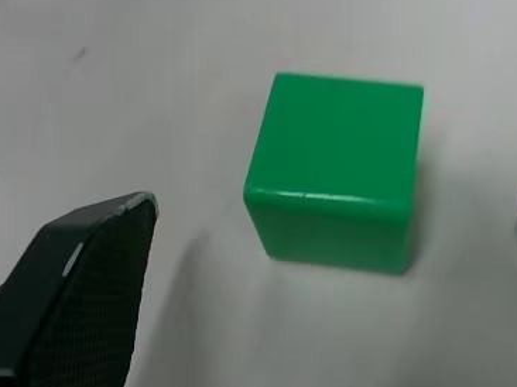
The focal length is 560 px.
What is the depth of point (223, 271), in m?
0.12
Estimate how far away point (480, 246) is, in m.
0.12
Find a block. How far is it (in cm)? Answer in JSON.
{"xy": [334, 171], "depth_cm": 10.0}
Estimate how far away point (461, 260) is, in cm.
11.7
